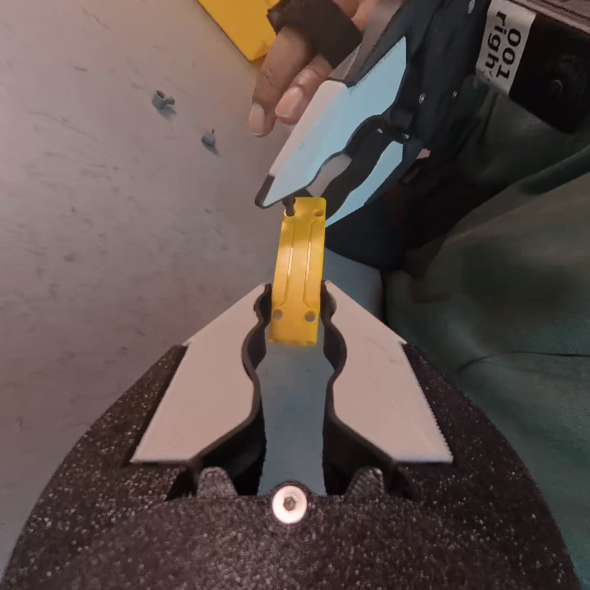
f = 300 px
Operator: Would you say pixel <480, 436> lies more than 4 inches from where the camera is? Reply YES or NO.
Robot: NO.
Operator: Would you say pixel <75, 276> lies more than 3 inches from where the camera is? Reply YES or NO.
Robot: YES.
Operator: Would you say pixel <442, 453> lies more than 3.5 inches from where the camera is? Reply YES or NO.
Robot: NO.
